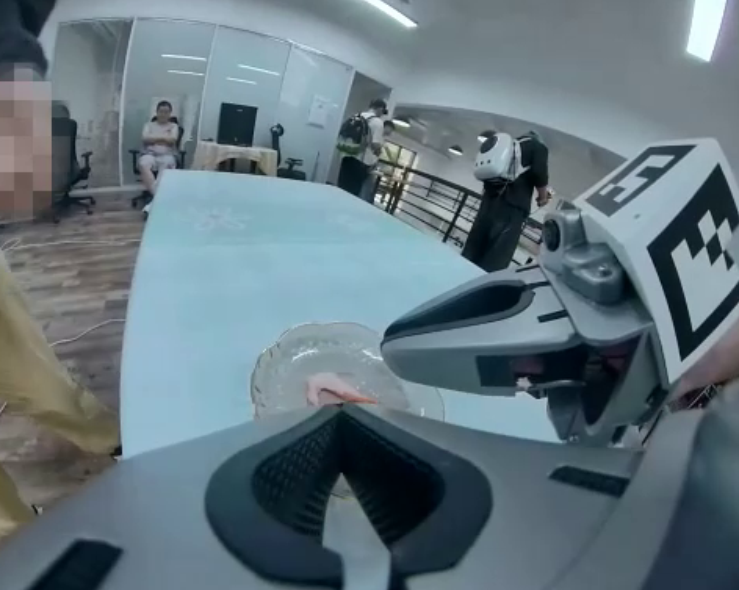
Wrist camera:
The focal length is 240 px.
Query: Is the spot at (448,379) in front of the pink shrimp at pixel (334,393), as seen from the camera? Answer in JSON.
Result: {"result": true}
Query: What's the distance to the spot at (495,104) from the camera position? [centimetres] Answer in JSON.
Result: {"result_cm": 271.4}
Query: Estimate the extra distance from the camera to the spot at (528,129) compared with the spot at (395,265). [centimetres] Answer in JSON.
Result: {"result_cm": 215.9}
Query: Please tell me the depth of the spot at (144,377) as seen from the camera. [centimetres] Answer in JSON.
Result: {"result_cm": 13.7}
Query: Does the spot at (481,360) sit beyond the 20cm mark from the camera? Answer in JSON.
Result: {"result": false}
Query: depth of the spot at (187,104)
[centimetres] Answer in JSON.
Result: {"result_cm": 205.3}
Query: For the log: distance between the pink shrimp at pixel (334,393) and the spot at (481,360)? [centimetres] Answer in JSON.
Result: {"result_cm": 13.3}
Query: The spot at (187,104) to the spot at (495,104), how far? [centimetres] Answer in JSON.
Result: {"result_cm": 425.9}
